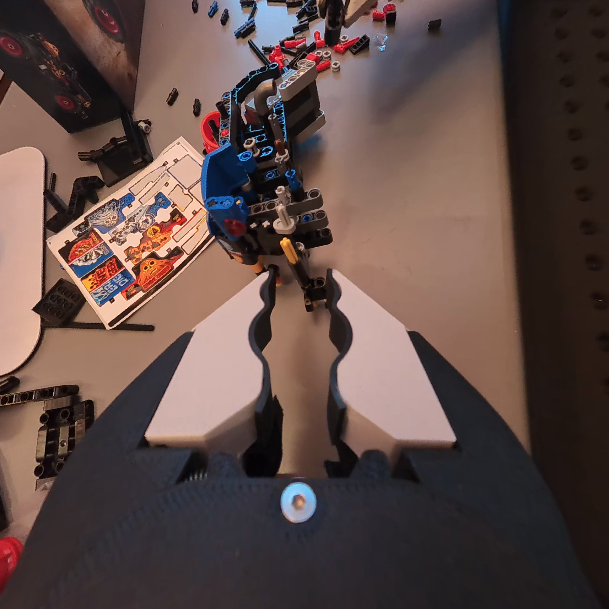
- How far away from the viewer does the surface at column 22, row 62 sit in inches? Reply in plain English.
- It's roughly 8.7 inches from the lens.
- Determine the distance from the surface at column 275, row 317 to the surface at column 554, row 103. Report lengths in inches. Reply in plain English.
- Around 9.0 inches.
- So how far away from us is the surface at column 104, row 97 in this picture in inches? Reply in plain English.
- It's about 10.1 inches away.
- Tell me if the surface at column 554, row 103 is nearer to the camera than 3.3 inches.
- No.
